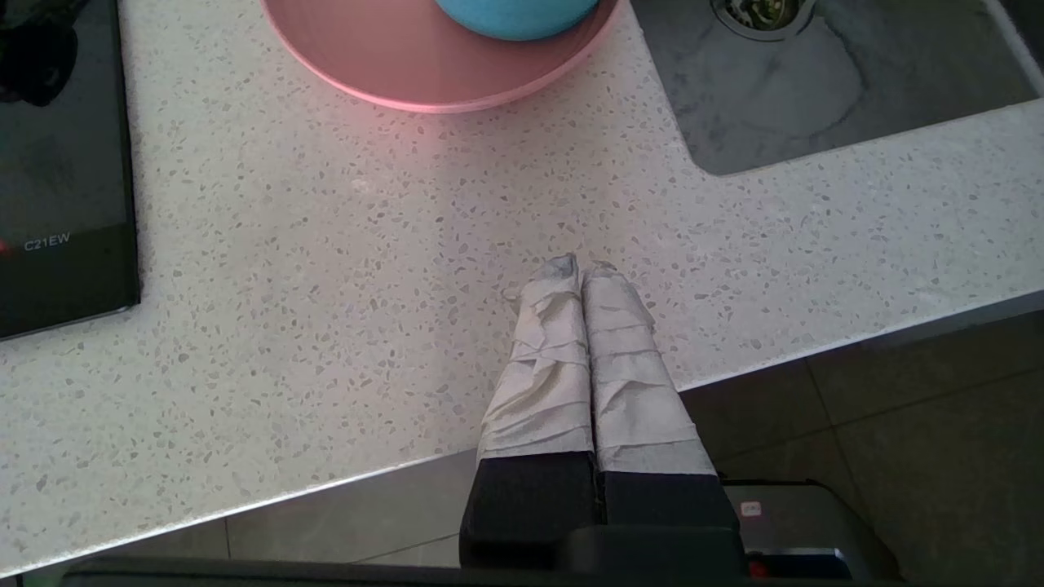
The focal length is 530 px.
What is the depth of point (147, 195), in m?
0.279
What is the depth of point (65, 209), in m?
0.269
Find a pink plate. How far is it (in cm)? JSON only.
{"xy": [407, 68], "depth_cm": 29.1}
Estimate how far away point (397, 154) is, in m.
0.285
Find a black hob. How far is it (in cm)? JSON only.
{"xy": [56, 163], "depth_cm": 27.7}
